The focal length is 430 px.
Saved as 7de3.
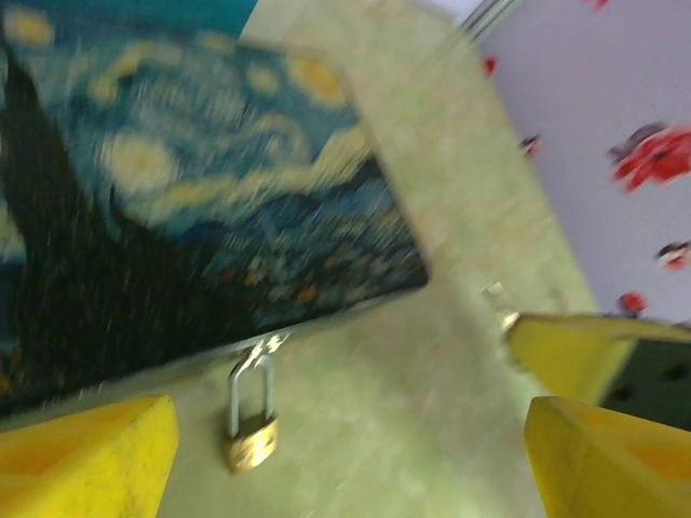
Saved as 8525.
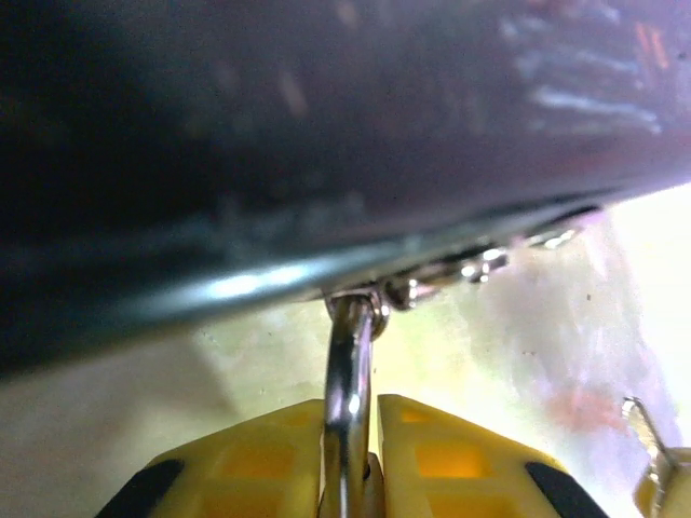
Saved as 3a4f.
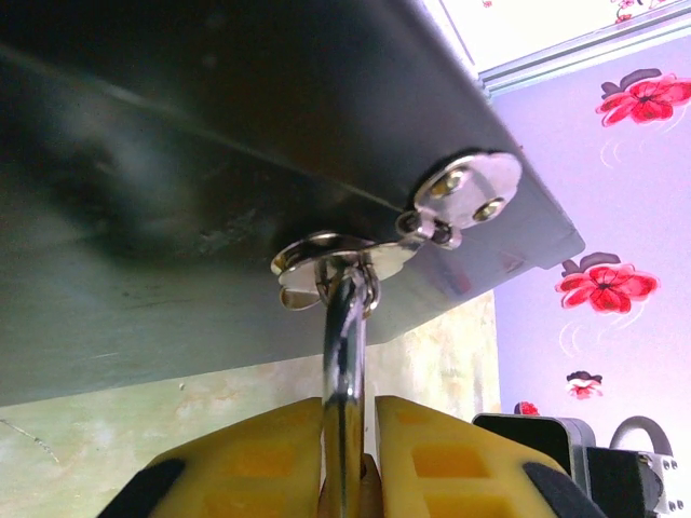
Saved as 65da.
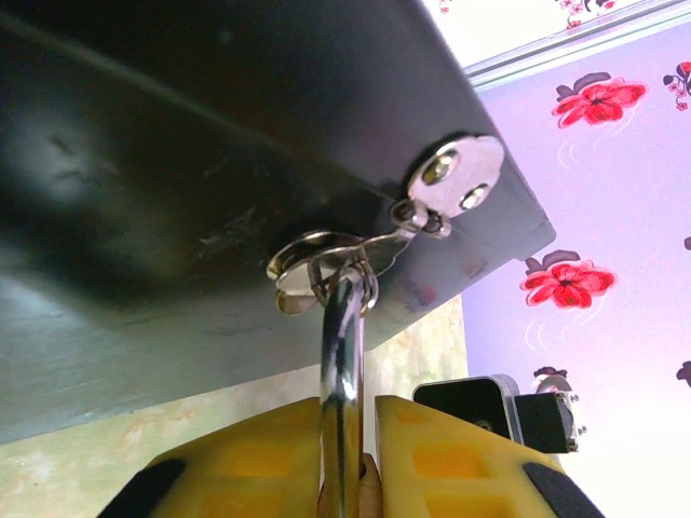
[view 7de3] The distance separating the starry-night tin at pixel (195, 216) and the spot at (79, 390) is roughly 0.08 m.
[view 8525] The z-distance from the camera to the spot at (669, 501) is 0.09 m.
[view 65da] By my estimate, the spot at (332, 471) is 0.06 m from the camera.
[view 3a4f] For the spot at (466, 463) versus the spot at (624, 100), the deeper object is the spot at (624, 100).
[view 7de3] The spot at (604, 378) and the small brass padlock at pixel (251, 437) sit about 0.17 m from each other.
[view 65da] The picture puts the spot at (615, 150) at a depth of 0.60 m.
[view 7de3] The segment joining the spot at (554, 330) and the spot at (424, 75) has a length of 0.50 m.
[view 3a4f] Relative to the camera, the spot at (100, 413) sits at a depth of 0.14 m.
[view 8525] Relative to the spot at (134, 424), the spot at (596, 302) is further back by 0.13 m.
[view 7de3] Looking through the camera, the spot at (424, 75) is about 0.57 m away.
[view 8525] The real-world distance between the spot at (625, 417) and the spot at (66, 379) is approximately 0.24 m.
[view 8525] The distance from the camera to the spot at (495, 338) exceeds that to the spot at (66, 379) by 0.08 m.
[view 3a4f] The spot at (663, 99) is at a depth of 0.59 m.
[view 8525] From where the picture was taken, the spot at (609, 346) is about 0.22 m away.
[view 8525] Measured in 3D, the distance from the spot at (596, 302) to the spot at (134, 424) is 0.22 m.
